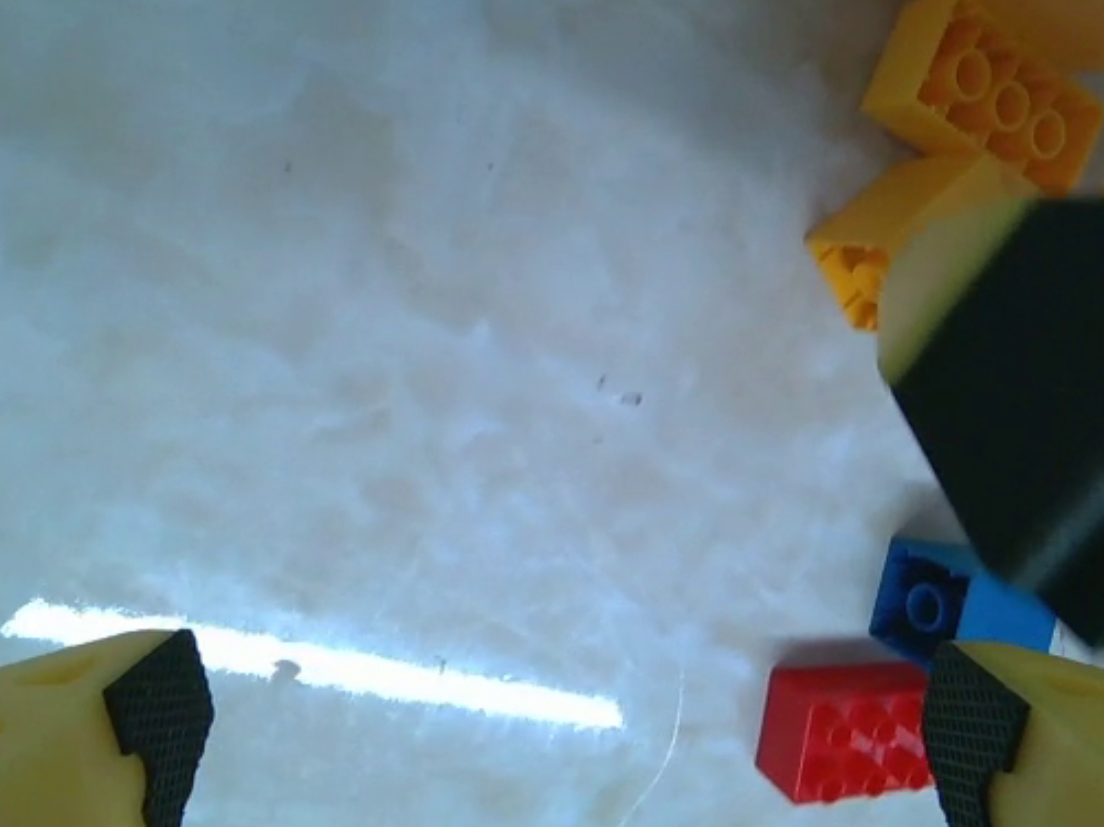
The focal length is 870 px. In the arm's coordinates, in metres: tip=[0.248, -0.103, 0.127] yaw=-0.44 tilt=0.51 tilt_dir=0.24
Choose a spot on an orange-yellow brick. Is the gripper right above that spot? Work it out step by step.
Orange-yellow brick: pixel (957, 86)
Where the gripper would land: (363, 446)
Error right in the image ≈ 0.146 m
Error up in the image ≈ 0.086 m
Image right, in the arm's axes = (cos(yaw), sin(yaw)) = (cos(-0.44), sin(-0.44)) = (0.905, -0.426)
Image up, in the arm's axes = (-sin(yaw), cos(yaw)) = (0.426, 0.905)
Move = error right × image right + error up × image up = 0.146 × (0.905, -0.426) + 0.086 × (0.426, 0.905) = (0.169, 0.016) m
Target = tip + move = (0.248, -0.103) + (0.169, 0.016) = (0.417, -0.087) m
Distance to move = √(0.169² + 0.016²) = 0.170 m
Lined up (within 0.02 m)? 0.170 ≥ 0.02, so no
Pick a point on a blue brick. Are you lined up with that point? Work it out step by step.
Blue brick: pixel (937, 597)
Where the gripper would land: (363, 446)
Error right in the image ≈ 0.158 m
Error up in the image ≈ -0.054 m
Image right, in the arm's axes = (cos(yaw), sin(yaw)) = (cos(-0.44), sin(-0.44)) = (0.905, -0.426)
Image up, in the arm's axes = (-sin(yaw), cos(yaw)) = (0.426, 0.905)
Move = error right × image right + error up × image up = 0.158 × (0.905, -0.426) + (-0.054) × (0.426, 0.905) = (0.120, -0.116) m
Target = tip + move = (0.248, -0.103) + (0.120, -0.116) = (0.368, -0.219) m
Distance to move = √(0.120² + (-0.116)²) = 0.167 m
Lined up (within 0.02 m)? 0.167 ≥ 0.02, so no
